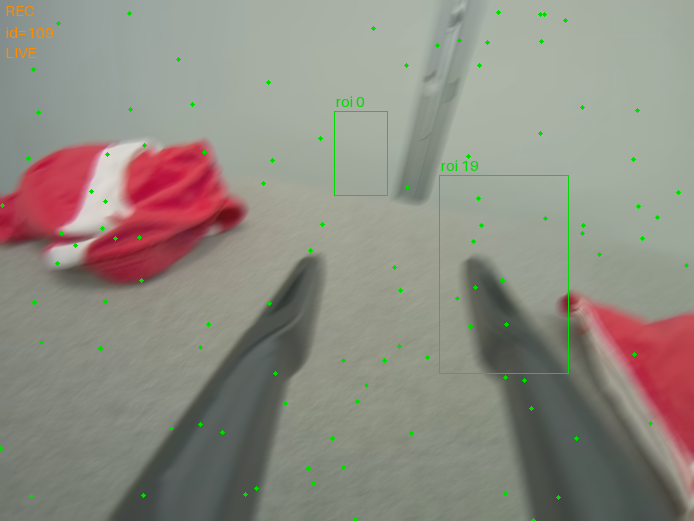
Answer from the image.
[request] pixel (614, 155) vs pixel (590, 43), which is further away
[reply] pixel (614, 155)
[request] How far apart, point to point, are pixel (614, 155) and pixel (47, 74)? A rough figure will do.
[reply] 117 centimeters
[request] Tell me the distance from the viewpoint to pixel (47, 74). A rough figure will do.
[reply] 69 centimeters
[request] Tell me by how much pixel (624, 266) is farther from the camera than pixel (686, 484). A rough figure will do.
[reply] 23 centimeters
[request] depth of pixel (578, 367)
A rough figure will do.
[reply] 25 centimeters
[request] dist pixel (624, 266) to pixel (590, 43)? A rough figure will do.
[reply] 47 centimeters
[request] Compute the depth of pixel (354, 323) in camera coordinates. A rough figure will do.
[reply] 26 centimeters
